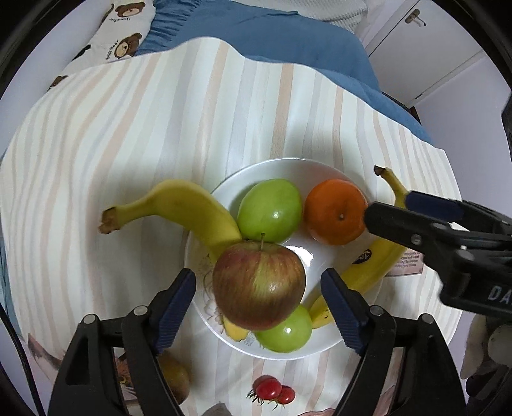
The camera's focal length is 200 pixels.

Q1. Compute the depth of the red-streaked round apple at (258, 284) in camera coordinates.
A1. 10.8cm.

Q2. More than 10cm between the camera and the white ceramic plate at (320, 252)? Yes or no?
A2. Yes.

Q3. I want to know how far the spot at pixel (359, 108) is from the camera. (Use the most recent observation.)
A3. 20.8cm.

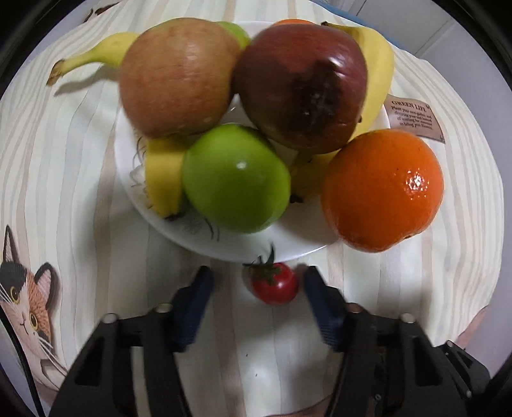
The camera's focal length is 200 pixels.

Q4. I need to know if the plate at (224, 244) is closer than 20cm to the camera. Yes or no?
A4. Yes.

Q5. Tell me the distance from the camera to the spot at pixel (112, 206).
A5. 11.3cm.

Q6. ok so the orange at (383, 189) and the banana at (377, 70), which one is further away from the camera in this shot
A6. The banana.

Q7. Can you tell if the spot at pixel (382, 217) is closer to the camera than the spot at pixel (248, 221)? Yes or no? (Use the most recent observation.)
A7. Yes.

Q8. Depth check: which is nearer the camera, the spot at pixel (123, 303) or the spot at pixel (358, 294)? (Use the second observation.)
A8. The spot at pixel (123, 303).

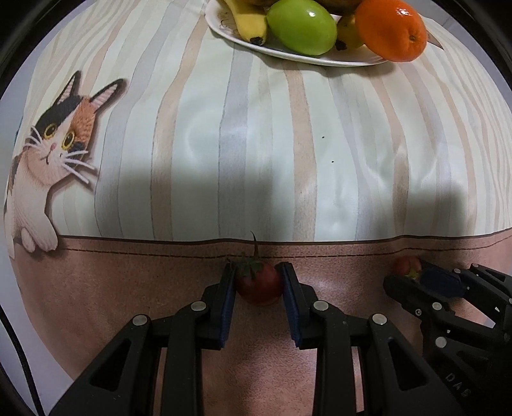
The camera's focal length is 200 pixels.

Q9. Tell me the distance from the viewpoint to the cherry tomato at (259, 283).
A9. 9.7cm.

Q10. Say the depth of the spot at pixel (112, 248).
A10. 10.2cm.

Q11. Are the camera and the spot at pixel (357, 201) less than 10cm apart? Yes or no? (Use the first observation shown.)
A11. No.

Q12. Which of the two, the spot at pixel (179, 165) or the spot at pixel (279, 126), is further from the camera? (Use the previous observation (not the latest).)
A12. The spot at pixel (179, 165).

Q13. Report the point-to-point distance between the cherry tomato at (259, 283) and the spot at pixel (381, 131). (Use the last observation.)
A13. 13.1cm.

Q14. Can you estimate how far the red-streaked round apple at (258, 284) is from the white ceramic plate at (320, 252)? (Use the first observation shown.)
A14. 10.4cm.

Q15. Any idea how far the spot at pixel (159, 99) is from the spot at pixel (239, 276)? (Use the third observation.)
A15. 12.5cm.

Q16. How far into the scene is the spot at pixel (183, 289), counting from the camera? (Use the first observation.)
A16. 9.1cm.

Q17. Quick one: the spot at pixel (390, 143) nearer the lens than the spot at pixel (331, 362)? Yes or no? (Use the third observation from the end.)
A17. No.

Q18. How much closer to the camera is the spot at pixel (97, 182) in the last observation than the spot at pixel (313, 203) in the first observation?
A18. 6.4cm.

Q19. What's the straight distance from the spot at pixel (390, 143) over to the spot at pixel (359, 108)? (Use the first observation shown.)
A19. 6.6cm.

